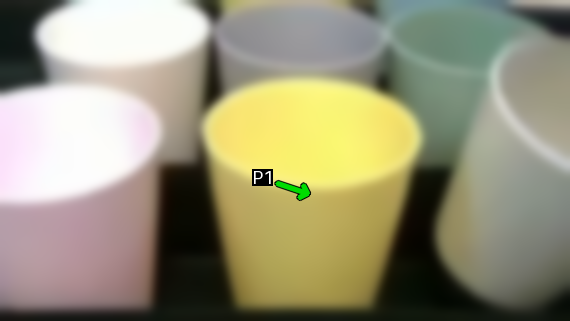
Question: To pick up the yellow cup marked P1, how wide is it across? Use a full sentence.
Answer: The width across the yellow cup marked P1 works out to 68 mm.

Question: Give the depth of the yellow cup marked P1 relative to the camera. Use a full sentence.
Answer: From the viewpoint of this photo, the yellow cup marked P1 is 246 mm away.

